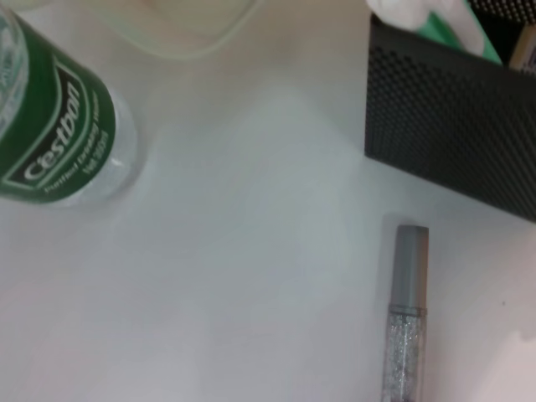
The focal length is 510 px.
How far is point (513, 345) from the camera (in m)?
0.186
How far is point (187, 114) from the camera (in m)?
0.223
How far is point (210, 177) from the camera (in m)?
0.216
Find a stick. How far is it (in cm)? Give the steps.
Pixel: (404, 318)
Opposite edges: (388, 313), (426, 315)
Size in pixels = sqrt((426 - 388)^2 + (315 - 313)^2) = 38 px
Actual size ≈ 1.4 cm
Distance from the camera = focal length * actual size / size in pixels = 510 * 1.4 / 38 = 18.8 cm
